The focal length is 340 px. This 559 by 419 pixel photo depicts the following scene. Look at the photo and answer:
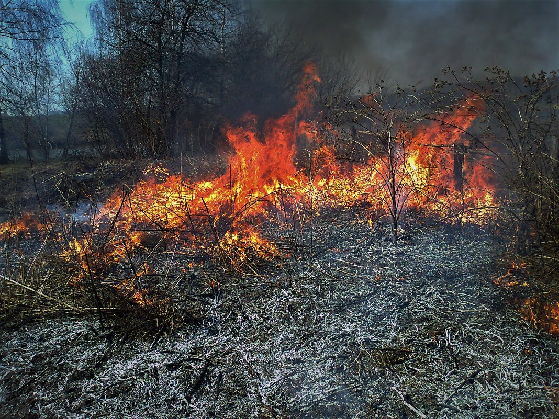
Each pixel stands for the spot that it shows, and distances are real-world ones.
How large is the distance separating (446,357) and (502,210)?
2.35 meters

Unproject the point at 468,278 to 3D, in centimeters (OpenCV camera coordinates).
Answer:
(194, 70, 348)

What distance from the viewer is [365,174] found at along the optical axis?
6.43 meters

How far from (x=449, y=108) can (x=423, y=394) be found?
330 cm

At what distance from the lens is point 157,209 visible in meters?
5.36

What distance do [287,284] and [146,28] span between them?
11938mm

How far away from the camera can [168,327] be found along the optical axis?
299 cm

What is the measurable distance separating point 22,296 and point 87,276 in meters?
0.64

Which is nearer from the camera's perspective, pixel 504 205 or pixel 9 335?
pixel 9 335

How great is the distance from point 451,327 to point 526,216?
1.66m

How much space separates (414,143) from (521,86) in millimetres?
2629

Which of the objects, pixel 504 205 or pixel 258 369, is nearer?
pixel 258 369

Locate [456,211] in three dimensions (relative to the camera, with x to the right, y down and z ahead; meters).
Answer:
(2.66, 0.02, 5.08)

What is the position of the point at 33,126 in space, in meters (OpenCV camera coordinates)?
(-10.03, -3.40, 13.81)

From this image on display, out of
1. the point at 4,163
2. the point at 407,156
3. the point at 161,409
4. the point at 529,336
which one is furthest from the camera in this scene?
the point at 4,163

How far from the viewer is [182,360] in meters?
2.62

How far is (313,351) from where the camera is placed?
8.71 ft

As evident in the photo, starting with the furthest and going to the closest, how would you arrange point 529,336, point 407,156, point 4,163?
point 4,163 → point 407,156 → point 529,336

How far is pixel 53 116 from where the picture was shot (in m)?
15.1

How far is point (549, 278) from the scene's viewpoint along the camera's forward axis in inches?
124

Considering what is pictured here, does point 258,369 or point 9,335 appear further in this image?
point 9,335

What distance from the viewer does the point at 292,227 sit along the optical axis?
5184 millimetres

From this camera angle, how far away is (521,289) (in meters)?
3.14
